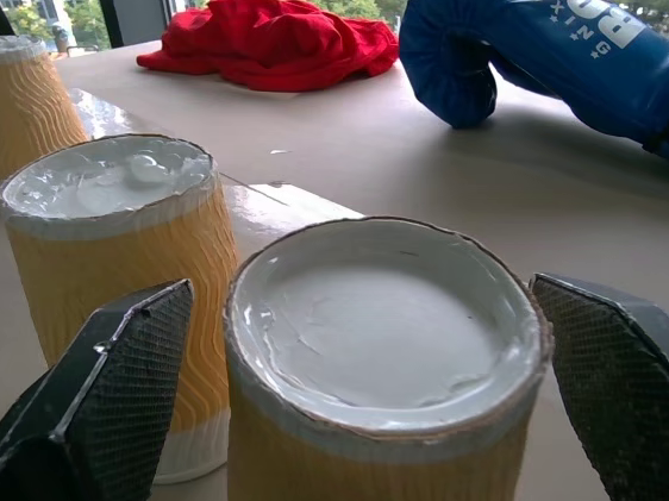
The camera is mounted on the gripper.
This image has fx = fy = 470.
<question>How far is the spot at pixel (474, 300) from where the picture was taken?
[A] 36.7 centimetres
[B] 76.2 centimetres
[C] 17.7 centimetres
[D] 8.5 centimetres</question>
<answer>D</answer>
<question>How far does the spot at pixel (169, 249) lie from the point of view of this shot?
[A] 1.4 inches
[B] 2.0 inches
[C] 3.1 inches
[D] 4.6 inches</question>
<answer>D</answer>
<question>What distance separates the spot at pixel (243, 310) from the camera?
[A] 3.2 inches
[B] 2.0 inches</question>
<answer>A</answer>
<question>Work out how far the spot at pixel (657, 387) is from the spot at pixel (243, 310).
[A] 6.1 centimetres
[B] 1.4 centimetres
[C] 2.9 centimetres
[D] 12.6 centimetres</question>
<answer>A</answer>
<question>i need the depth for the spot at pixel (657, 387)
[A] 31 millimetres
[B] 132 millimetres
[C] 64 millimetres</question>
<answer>C</answer>
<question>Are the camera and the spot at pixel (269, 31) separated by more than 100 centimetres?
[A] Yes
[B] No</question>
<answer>B</answer>
